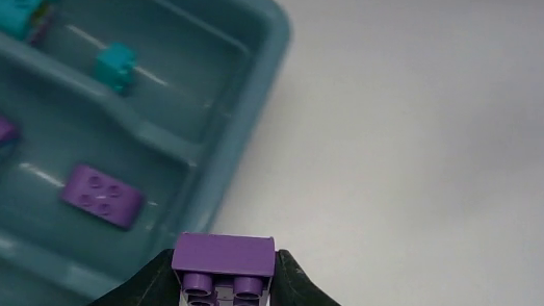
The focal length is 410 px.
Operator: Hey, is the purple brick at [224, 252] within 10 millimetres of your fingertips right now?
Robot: Nope.
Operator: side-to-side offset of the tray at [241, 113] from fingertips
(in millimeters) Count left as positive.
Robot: -9
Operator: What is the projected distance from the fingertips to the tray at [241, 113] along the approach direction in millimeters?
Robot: 161
